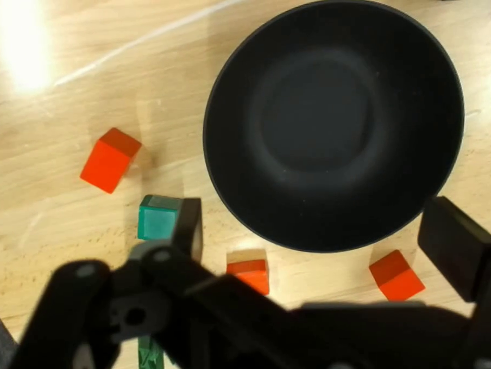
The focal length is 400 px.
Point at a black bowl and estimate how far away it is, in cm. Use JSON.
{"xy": [334, 123], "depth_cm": 31.8}
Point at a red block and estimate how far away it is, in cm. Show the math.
Position in the image: (117, 147)
Endpoints: (95, 185), (124, 134)
Size in pixels = √((124 - 95)² + (185 - 134)²) = 59 px
Physical size ≈ 4.7 cm
Distance from the camera = focal length × physical size / size in pixels = 400 × 4.7 / 59 = 31.9 cm
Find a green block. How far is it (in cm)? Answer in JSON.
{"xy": [158, 211], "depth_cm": 32.7}
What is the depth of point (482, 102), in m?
0.318
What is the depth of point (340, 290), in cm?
39.2
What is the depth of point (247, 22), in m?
0.294
